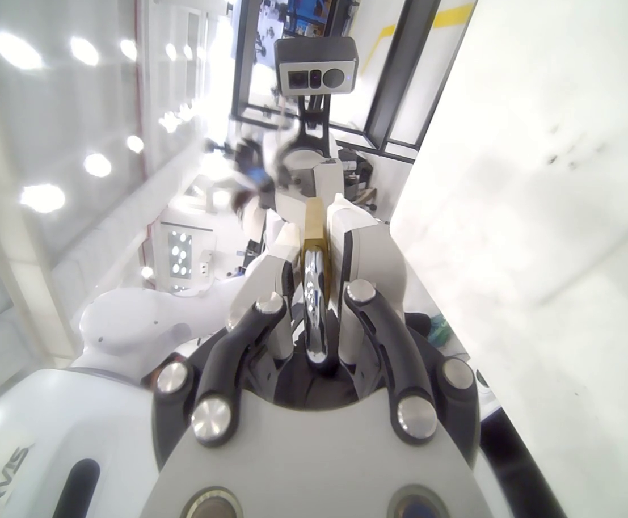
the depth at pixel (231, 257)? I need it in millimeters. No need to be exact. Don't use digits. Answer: five thousand six hundred sixty-eight millimetres
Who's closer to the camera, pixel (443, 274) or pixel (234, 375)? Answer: pixel (234, 375)
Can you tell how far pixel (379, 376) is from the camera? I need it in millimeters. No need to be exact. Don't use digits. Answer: seventy-five millimetres
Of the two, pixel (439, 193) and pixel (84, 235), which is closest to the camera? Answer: pixel (439, 193)
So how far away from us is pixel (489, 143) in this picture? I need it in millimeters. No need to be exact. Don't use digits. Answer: three hundred forty-eight millimetres
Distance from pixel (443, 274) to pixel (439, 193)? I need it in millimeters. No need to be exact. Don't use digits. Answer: one hundred forty-four millimetres
